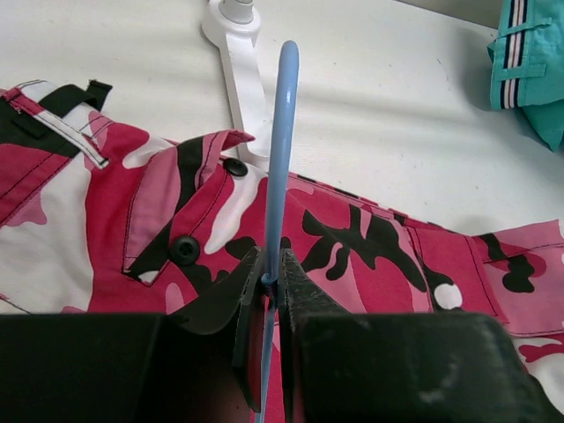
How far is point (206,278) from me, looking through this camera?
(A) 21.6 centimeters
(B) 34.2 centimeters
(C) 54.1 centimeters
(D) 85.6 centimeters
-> (A)
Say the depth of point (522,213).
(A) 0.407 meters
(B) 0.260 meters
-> (A)
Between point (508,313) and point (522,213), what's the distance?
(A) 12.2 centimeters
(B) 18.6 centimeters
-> (B)
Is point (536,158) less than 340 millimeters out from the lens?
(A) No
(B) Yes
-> (A)
